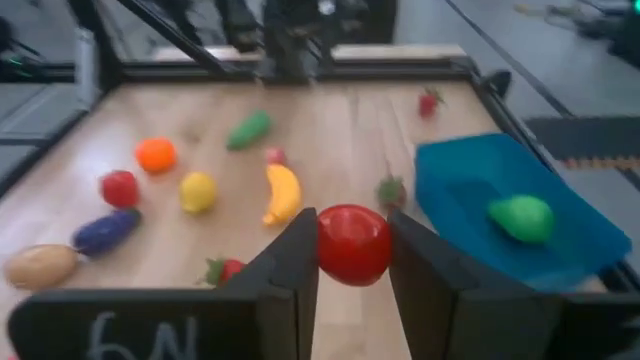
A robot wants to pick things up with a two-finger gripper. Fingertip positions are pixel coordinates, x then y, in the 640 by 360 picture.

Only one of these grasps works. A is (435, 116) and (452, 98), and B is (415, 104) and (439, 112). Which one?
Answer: B

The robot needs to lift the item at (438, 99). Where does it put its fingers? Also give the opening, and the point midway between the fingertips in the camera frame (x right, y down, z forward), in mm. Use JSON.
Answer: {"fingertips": [[412, 105], [447, 110]], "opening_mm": 58, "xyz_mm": [191, -122, 562]}

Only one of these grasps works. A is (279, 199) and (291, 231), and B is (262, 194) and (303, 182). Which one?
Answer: B

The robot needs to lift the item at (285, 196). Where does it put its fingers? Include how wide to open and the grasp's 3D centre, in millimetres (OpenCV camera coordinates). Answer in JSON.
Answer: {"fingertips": [[264, 200], [308, 198]], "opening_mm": 56, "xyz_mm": [-41, 26, 411]}

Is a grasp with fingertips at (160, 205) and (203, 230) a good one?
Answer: No

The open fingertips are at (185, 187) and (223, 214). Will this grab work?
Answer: Yes

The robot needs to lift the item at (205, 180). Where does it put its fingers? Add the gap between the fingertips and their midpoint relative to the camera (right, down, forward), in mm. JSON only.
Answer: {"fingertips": [[178, 217], [221, 187]], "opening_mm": 65, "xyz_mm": [-148, 29, 407]}

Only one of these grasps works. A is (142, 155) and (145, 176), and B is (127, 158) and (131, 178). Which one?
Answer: A

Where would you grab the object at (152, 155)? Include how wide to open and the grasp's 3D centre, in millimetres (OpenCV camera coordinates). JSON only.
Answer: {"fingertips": [[129, 160], [190, 148]], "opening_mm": 87, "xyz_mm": [-235, -36, 482]}

